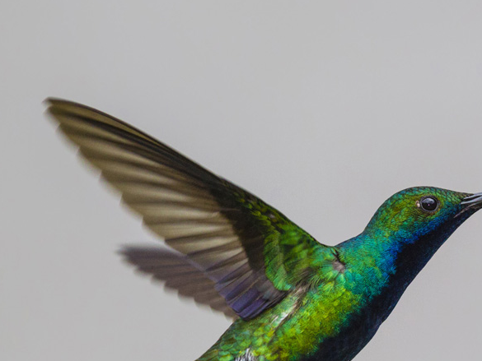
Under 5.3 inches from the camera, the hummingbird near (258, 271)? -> Nope.
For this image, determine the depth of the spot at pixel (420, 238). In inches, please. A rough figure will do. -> 9 inches.
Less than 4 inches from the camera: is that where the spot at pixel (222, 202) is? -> Nope.
